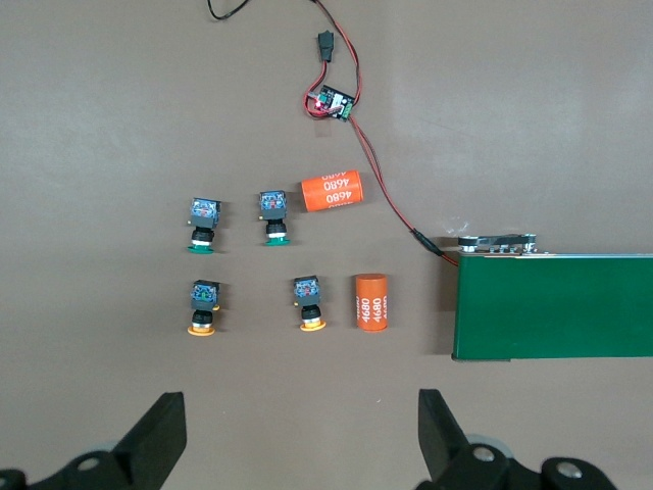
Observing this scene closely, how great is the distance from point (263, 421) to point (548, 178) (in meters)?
0.59

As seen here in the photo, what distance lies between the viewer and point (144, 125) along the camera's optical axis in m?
0.56

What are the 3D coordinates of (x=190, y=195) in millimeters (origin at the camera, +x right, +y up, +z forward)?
(-206, 80, 582)

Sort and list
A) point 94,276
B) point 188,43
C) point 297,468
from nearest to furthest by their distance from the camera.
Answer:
point 188,43, point 94,276, point 297,468

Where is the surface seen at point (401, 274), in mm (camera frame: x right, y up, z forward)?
(111, -38, 612)

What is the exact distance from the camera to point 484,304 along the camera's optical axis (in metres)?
0.55

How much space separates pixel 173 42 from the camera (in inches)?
21.45

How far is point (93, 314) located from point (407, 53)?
608 millimetres

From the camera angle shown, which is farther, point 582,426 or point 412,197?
point 582,426

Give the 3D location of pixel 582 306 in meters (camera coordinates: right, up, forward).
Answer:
(0.356, -0.081, 0.553)

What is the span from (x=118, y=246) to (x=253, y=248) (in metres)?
0.20

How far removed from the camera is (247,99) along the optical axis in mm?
561

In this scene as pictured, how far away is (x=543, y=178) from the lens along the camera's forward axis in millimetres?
592

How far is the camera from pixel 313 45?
0.55 metres

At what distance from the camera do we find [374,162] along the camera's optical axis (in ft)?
1.91

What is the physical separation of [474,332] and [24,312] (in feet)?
2.20

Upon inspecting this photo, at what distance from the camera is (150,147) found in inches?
22.33

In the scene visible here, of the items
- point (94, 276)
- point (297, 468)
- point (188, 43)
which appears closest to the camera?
point (188, 43)

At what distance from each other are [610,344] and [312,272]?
0.44m

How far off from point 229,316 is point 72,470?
1.719 feet

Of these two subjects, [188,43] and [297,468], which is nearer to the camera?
[188,43]

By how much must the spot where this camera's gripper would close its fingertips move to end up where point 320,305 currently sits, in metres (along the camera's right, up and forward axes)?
(-0.003, -0.025, 0.453)

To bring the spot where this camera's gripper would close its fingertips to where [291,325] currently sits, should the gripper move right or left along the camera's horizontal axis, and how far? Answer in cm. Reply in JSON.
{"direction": "left", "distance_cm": 5.0}

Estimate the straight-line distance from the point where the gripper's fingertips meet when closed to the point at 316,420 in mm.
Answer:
529

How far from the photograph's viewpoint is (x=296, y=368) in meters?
0.63

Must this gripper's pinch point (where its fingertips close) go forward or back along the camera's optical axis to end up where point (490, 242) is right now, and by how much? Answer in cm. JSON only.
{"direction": "forward", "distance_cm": 38.1}

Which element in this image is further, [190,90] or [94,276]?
[94,276]
